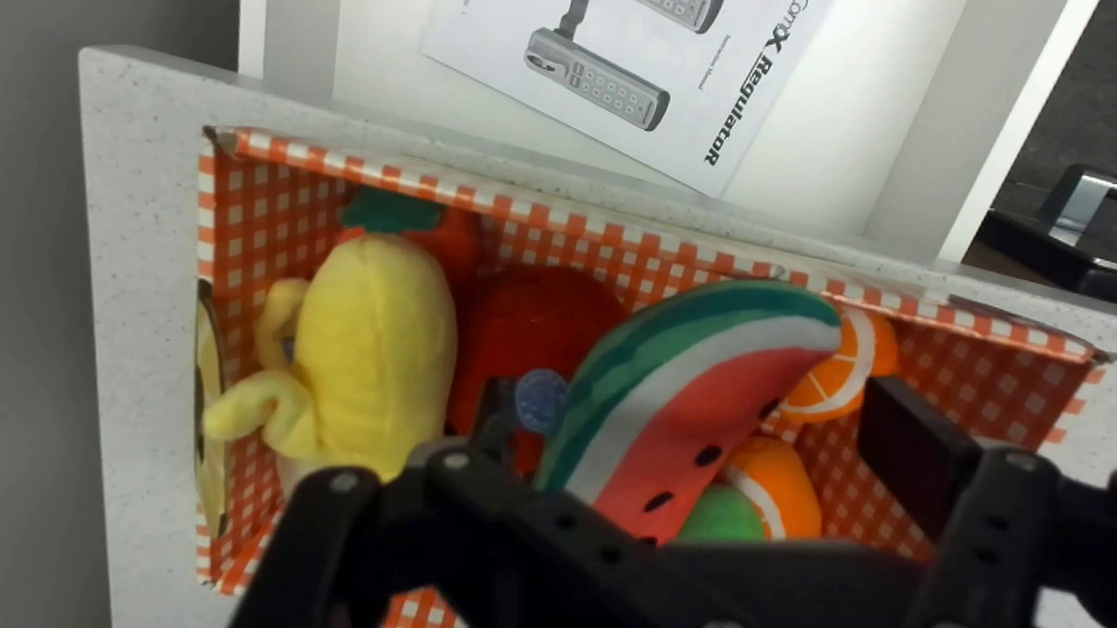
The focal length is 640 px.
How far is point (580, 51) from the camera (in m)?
0.401
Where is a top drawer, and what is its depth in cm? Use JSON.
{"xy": [854, 130], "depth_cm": 41.1}
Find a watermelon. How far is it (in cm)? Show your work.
Position in the image: (686, 409)
Edge pixels: (610, 332), (738, 443)
Apparent size = sqrt((738 - 610)^2 + (443 - 332)^2) = 169 px
Physical size ≈ 4.6 cm
Distance from the camera = focal length * physical size / apparent size = 640 * 4.6 / 169 = 17.4 cm
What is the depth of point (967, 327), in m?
0.181
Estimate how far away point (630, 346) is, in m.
0.172
